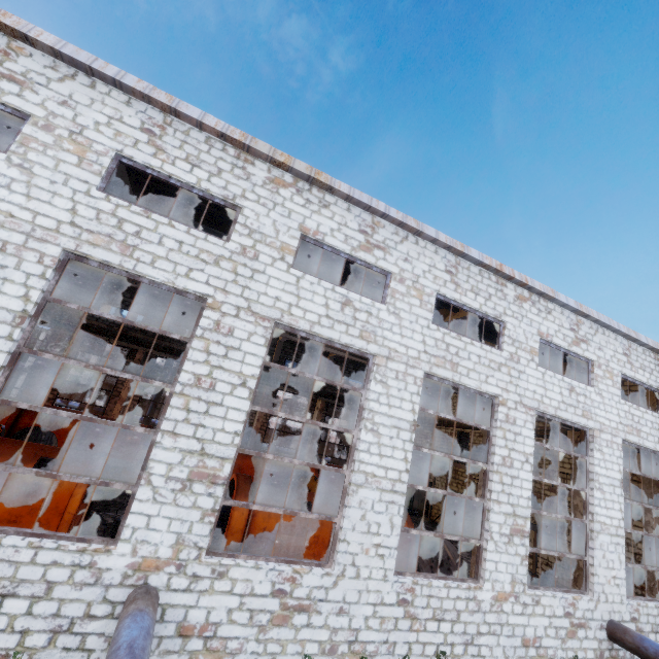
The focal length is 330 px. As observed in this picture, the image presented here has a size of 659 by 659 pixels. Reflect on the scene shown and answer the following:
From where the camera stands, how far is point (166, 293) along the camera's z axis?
26.2 feet

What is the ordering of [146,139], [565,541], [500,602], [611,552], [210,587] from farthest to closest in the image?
[565,541]
[611,552]
[500,602]
[146,139]
[210,587]

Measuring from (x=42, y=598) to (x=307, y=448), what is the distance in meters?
20.8

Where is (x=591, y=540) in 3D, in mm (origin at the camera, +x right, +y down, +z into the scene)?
(8537, 6860, 10734)

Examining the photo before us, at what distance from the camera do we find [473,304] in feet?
34.9

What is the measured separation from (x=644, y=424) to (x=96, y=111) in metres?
20.2

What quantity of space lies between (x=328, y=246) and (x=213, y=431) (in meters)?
5.51

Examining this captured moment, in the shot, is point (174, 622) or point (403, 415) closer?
point (174, 622)

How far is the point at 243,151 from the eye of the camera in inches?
338

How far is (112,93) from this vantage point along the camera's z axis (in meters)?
7.62

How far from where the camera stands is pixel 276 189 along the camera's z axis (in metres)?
8.74

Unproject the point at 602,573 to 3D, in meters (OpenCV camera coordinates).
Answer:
(8.75, 7.79, 10.55)

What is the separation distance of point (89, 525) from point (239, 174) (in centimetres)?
1114

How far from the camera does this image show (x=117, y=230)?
7.12 metres

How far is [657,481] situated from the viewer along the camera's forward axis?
13.4m

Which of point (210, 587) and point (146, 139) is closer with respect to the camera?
point (210, 587)

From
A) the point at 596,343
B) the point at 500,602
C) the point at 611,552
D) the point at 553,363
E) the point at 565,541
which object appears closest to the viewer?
the point at 500,602

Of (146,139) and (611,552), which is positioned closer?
(146,139)

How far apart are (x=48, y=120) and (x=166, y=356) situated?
57.8 ft

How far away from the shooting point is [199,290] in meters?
7.52

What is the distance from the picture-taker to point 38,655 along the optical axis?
17.9 feet

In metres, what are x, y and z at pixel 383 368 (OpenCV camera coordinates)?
(1.47, 1.05, 8.95)

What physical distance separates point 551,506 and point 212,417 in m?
18.6
